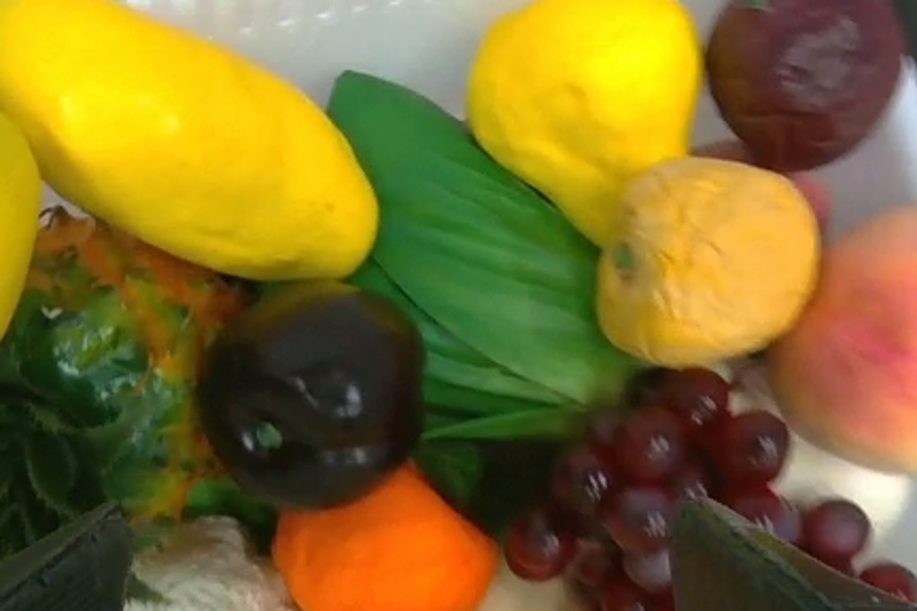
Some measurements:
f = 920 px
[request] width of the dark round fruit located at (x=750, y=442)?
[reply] 20 mm
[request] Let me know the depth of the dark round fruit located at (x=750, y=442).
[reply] 248 mm
